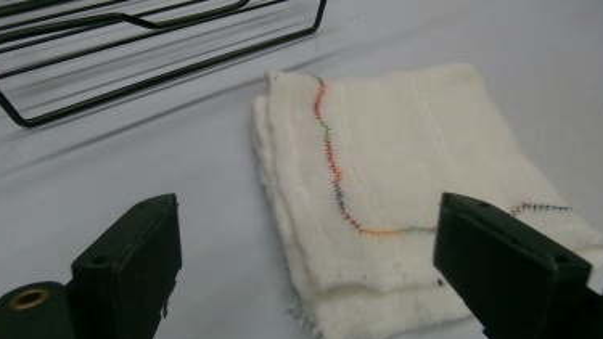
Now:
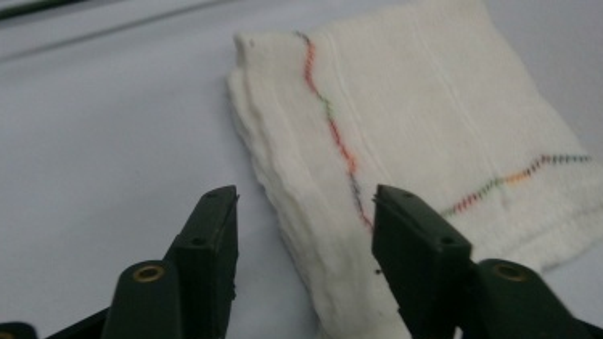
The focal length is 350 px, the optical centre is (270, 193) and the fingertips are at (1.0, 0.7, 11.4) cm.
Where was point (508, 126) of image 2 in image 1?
[491, 177]
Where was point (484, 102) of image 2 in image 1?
[469, 156]
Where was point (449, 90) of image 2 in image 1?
[437, 140]
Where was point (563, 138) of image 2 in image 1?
[544, 190]
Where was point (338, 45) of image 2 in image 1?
[346, 89]
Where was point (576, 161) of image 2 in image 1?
[555, 209]
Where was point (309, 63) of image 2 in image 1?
[319, 97]
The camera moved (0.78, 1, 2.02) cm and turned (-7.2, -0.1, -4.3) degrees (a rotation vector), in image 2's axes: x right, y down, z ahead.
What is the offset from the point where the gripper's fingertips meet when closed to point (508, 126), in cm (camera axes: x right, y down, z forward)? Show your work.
Same point in image 1: (491, 177)
Lens distortion: small, but the parallax is too slight for a reliable depth
Depth by eye ≈ 15.2 cm
Right of the camera ≈ 10.5 cm
Down from the camera ≈ -2.9 cm
From the fingertips = (right, down, depth) - fingertips = (10.5, -2.9, 15.2) - (1.0, 0.7, 11.4) = (9.5, -3.6, 3.8) cm
Between the fingers? no
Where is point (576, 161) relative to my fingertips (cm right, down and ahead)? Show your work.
Same point in image 1: (555, 209)
Lens distortion: small, but the parallax is too slight for a reliable depth
Depth by eye ≈ 14.7 cm
Right of the camera ≈ 13.0 cm
Down from the camera ≈ -1.3 cm
From the fingertips = (right, down, depth) - fingertips = (13.0, -1.3, 14.7) - (1.0, 0.7, 11.4) = (12.0, -2.0, 3.3) cm
Between the fingers? no
